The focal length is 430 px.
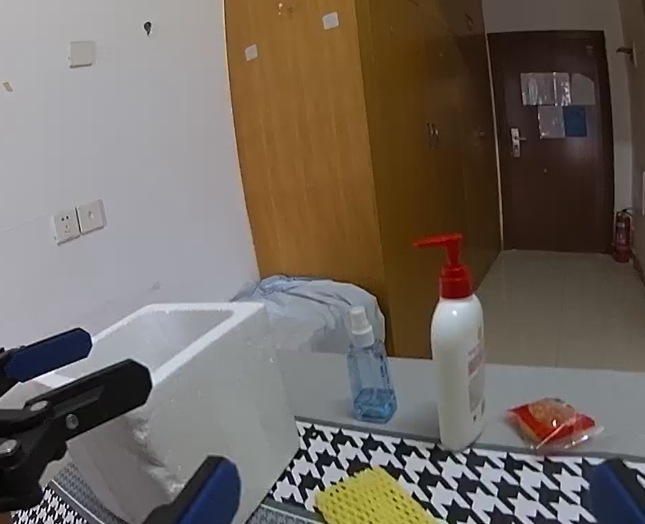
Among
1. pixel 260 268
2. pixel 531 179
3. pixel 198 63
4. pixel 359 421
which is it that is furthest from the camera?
pixel 531 179

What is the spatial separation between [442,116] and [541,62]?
1.80m

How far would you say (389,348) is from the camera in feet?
5.22

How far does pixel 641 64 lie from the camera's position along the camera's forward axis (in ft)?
6.89

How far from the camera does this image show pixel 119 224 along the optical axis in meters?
1.25

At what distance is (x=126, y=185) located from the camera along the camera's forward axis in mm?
1271

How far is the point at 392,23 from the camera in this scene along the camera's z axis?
155.0 centimetres

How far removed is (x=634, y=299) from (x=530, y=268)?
3.216 feet

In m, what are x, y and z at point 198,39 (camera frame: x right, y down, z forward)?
(-0.526, -0.886, 1.466)

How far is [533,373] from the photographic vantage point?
17.71 inches

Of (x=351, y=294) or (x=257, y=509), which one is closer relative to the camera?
(x=257, y=509)

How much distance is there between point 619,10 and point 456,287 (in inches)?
153.54

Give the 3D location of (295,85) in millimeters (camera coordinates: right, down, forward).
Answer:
(-124, -660, 1487)

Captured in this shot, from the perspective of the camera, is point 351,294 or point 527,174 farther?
point 527,174

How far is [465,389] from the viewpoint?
0.34 m

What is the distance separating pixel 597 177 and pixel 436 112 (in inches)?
79.22

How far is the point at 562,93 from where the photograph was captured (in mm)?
3021

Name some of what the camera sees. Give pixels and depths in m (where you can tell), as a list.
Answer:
- pump bottle (458,366): 0.333 m
- red packet (552,422): 0.325 m
- spray bottle (372,373): 0.421 m
- yellow foam net (376,518)
